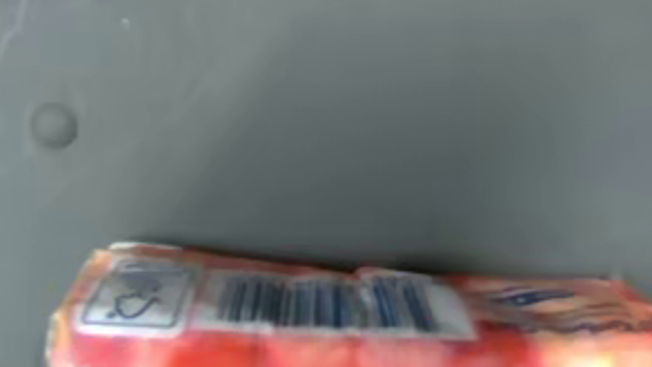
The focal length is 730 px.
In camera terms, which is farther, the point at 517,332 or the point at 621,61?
the point at 621,61

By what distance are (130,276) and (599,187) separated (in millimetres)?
67

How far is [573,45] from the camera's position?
102mm

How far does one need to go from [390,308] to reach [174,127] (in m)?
0.042

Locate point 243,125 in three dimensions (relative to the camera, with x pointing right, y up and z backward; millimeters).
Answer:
(-12, 8, -104)

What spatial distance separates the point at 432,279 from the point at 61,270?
0.056m

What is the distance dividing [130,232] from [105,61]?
1.01 inches

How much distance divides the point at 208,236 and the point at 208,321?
30 millimetres

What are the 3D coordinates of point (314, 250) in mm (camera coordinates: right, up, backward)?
(-2, -10, -108)

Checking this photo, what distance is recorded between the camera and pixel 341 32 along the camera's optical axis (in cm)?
10.1

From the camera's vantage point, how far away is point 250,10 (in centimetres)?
10.0

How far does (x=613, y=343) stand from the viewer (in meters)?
0.079

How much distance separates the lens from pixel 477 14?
0.331 feet

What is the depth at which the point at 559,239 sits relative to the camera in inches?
4.27

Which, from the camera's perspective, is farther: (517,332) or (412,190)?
(412,190)

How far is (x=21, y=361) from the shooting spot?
0.369ft

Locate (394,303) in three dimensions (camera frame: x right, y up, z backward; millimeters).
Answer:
(8, -15, -88)

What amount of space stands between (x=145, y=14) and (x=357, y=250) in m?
0.046

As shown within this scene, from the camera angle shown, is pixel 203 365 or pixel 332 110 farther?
pixel 332 110

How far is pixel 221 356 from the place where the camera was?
0.251 feet

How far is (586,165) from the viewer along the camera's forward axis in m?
0.106
